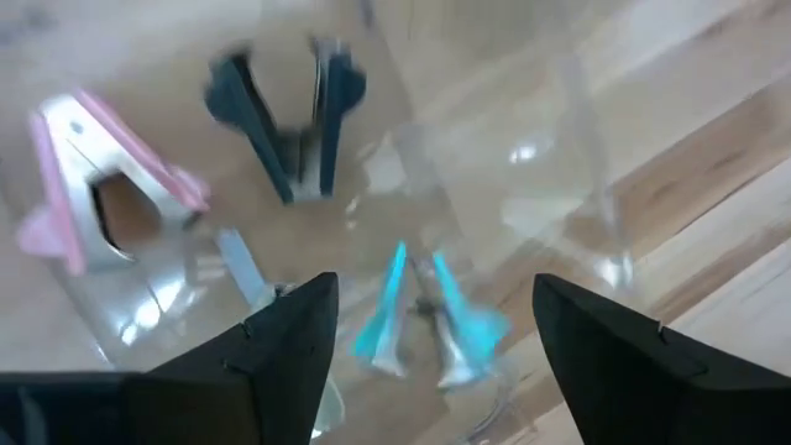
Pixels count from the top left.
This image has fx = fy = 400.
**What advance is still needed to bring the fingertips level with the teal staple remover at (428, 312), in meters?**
The teal staple remover at (428, 312): 0.060 m.

